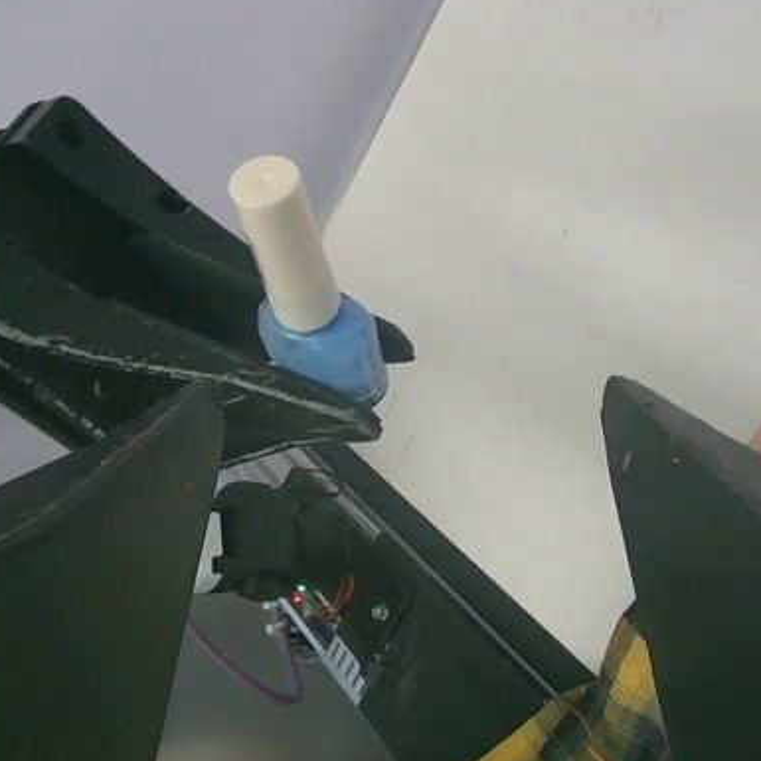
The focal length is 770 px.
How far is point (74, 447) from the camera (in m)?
0.224
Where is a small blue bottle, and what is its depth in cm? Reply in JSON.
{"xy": [319, 333], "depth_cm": 19.0}
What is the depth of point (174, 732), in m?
0.796
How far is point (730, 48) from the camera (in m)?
0.592
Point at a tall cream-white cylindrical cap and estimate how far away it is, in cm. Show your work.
Pixel: (265, 188)
Edges: (253, 255), (318, 232)
Span in pixels = √((318 - 253)² + (255 - 232)²) = 69 px
Actual span ≈ 1.5 cm
Depth = focal length · actual span / span in pixels = 770 · 1.5 / 69 = 16.7 cm
